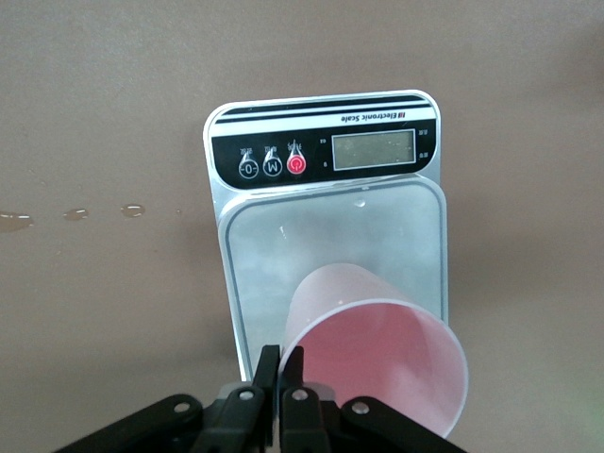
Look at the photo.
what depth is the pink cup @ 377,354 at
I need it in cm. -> 20.4 cm.
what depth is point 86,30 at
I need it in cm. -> 20.8 cm.
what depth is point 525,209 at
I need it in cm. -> 28.0 cm.
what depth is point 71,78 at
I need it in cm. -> 21.2 cm.
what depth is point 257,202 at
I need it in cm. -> 21.8 cm.
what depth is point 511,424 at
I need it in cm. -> 33.8 cm.
